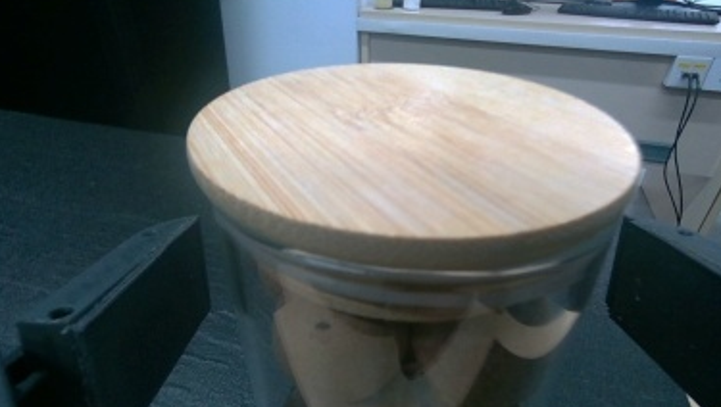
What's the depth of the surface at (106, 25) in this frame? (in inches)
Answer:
49.2 in
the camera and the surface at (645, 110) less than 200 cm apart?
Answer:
yep
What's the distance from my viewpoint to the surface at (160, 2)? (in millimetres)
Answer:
1293 mm
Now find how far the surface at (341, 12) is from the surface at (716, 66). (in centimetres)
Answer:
109.9 cm
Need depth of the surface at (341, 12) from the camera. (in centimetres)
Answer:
138.0 cm
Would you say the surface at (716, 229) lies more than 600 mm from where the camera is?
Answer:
yep
